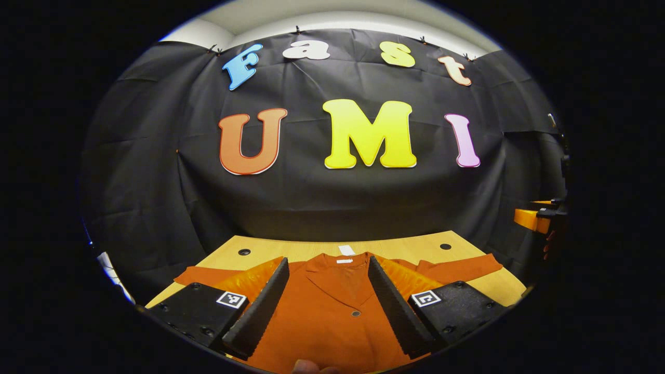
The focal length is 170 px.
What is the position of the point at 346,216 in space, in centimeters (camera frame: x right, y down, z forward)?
(5.7, 11.3, 62.3)

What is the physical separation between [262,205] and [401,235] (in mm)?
600

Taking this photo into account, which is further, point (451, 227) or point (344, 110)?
point (451, 227)

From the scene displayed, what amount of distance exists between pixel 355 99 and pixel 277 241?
729 mm

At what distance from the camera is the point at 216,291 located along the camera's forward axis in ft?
0.204

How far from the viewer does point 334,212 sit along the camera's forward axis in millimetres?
616

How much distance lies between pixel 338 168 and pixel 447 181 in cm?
45.6

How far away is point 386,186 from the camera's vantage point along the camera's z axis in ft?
1.900

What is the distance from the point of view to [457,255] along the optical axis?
454mm

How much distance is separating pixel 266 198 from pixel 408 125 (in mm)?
625

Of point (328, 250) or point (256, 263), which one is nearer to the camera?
point (256, 263)

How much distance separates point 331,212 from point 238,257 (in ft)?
1.371

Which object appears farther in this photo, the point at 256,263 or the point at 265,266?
the point at 256,263

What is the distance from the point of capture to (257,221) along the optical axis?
651mm

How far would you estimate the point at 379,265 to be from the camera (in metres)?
0.121

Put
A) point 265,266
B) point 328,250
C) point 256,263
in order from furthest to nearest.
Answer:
point 328,250
point 256,263
point 265,266

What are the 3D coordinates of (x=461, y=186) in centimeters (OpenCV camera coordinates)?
(58.1, -2.0, 57.5)

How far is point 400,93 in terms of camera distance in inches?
20.52

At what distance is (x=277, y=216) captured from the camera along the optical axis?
0.632 metres

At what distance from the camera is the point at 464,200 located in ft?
1.971

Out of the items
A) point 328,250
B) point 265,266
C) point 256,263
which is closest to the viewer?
point 265,266

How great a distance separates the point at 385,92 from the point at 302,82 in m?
0.328

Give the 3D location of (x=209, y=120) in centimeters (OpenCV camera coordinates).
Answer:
(-54.7, -35.7, 53.3)
